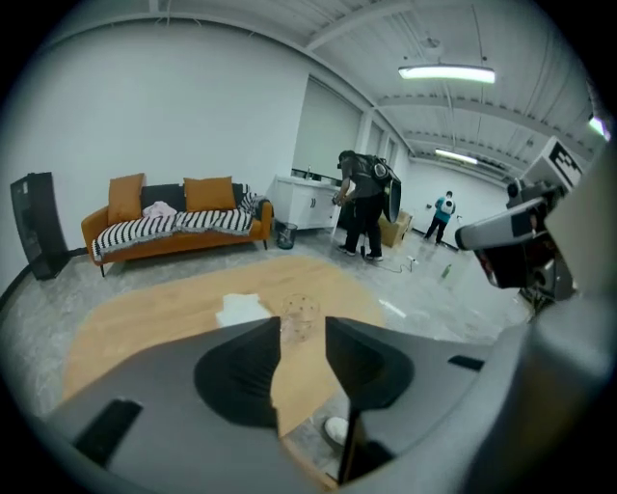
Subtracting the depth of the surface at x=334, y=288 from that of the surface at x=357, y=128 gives 1.99 m.
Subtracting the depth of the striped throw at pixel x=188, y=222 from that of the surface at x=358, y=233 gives 0.68 m.
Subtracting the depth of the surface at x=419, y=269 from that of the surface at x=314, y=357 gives -1.57 m.
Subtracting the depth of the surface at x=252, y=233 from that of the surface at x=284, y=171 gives 0.59 m.
